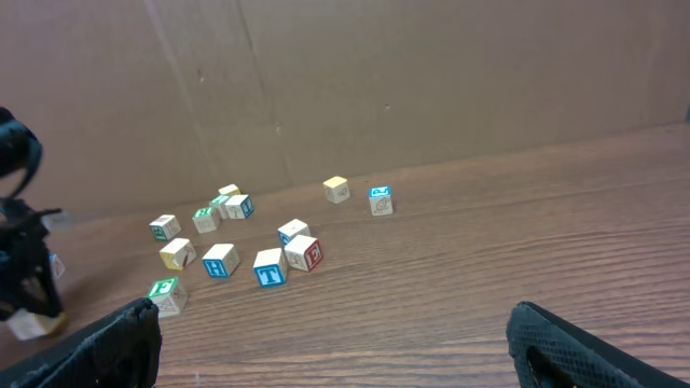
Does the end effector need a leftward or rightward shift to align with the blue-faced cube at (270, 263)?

Left.

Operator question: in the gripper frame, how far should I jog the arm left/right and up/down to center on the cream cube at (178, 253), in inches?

8.8 inches to the left, 7.8 inches down.

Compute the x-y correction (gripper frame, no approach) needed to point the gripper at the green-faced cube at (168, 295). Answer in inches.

7.6 inches to the left, 7.5 inches down.

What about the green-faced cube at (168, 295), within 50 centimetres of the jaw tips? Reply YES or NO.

YES.

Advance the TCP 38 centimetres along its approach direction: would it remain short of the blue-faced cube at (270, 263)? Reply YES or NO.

NO.

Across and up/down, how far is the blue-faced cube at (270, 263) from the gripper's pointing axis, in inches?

3.3 inches to the left, 6.5 inches down.

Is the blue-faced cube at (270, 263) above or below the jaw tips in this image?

Above.

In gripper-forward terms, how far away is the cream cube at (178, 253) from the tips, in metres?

Roughly 0.319 metres.

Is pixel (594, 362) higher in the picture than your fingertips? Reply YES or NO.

NO.

